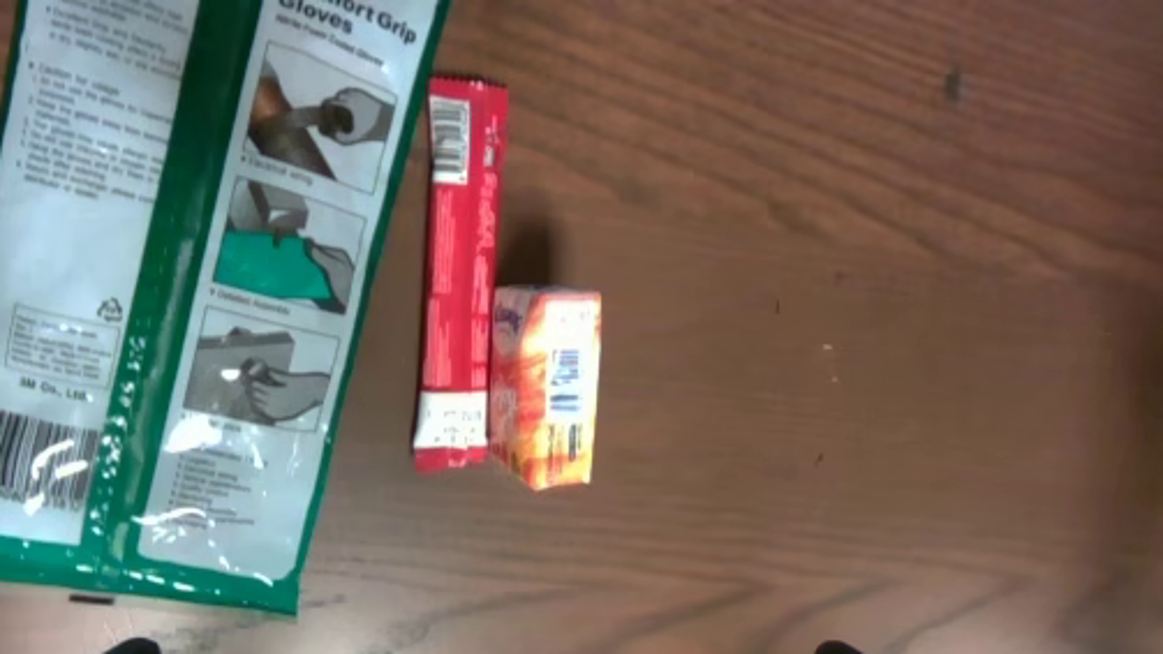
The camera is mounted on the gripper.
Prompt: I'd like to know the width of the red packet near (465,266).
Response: 3.0 centimeters.

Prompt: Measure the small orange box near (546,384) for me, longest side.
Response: 7.5 centimeters.

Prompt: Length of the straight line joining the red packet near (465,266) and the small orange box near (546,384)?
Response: 6.2 centimeters.

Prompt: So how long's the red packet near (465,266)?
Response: 15.7 centimeters.

